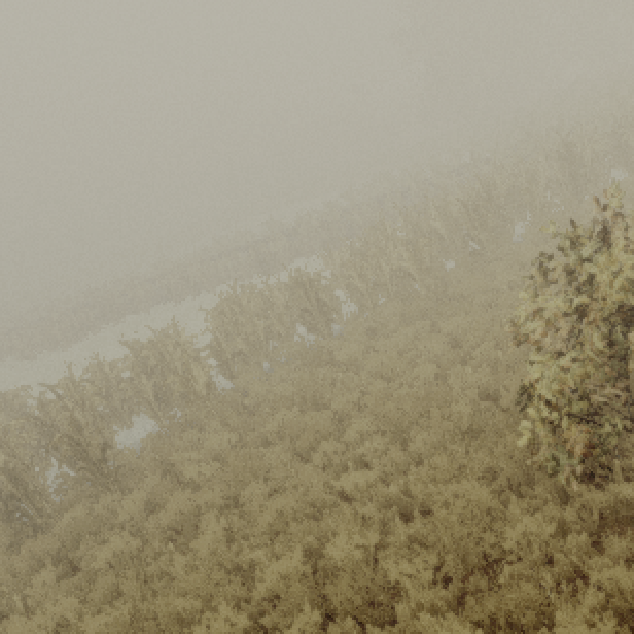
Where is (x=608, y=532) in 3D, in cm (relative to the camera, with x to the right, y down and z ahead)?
(276, 204, 571)

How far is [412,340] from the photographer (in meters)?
12.5

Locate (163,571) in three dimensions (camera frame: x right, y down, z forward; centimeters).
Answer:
(-193, 331, 862)

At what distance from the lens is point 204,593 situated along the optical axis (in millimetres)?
7097

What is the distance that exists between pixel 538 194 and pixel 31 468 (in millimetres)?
13691

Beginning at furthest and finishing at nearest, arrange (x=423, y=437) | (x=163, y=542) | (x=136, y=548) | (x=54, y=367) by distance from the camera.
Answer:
(x=54, y=367), (x=136, y=548), (x=163, y=542), (x=423, y=437)

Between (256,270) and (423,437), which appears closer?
(423,437)

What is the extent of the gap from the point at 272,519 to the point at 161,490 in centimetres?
318

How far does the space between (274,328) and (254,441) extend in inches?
182

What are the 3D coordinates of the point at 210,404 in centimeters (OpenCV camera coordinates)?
(-195, 175, 1306)

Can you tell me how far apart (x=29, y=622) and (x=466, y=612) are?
17.9 ft

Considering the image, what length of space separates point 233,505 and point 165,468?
238 cm

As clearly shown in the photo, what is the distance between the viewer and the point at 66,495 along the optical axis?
12.7 metres

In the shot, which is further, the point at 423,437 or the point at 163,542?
the point at 163,542

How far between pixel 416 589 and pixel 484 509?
3.53 ft

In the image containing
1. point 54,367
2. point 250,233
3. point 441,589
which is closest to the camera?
point 441,589

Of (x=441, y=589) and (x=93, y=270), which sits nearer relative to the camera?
(x=441, y=589)

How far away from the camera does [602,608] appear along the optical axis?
4.71m

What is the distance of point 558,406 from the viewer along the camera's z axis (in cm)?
599
